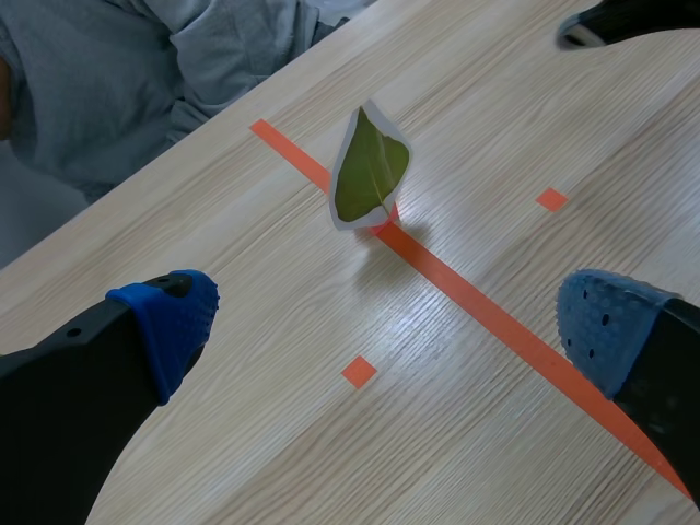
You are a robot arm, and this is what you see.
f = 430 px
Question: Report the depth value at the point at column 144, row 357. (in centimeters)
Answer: around 8.6 centimeters

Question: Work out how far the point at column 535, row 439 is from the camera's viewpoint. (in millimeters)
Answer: around 270 millimeters

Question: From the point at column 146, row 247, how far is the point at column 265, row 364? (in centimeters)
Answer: around 20.0 centimeters

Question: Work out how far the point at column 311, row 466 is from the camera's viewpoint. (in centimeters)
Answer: around 29.8 centimeters

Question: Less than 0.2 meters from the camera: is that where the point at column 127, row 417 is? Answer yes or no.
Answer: yes

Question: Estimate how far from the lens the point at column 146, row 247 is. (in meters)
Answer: around 0.442 meters

